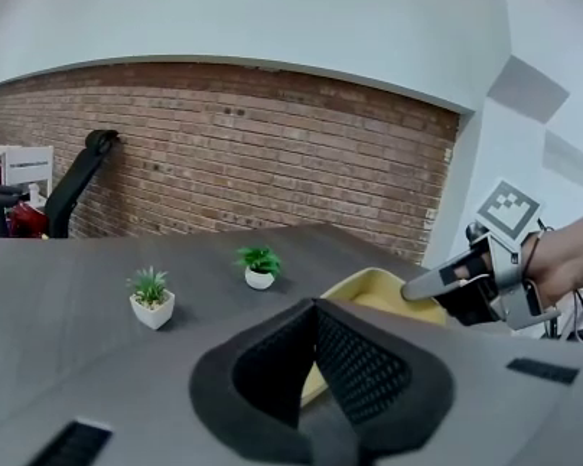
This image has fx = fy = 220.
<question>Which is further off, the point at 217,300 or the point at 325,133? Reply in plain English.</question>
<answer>The point at 325,133 is more distant.</answer>
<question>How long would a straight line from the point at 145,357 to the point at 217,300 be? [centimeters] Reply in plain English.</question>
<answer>Roughly 16.9 cm.</answer>
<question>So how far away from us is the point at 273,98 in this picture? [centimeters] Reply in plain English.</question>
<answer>Roughly 89.5 cm from the viewpoint.</answer>
